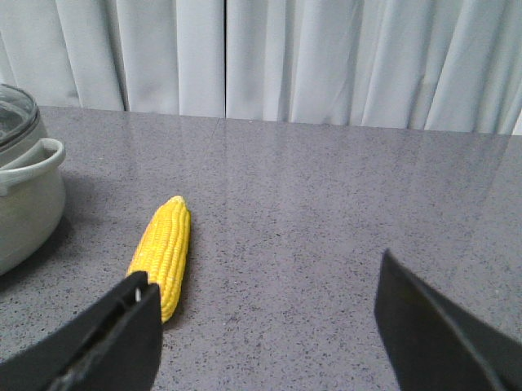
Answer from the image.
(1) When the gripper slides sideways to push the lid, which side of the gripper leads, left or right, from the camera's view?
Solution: Left.
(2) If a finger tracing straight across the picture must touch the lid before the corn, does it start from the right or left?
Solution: Left.
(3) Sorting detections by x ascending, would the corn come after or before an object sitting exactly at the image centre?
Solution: Before.
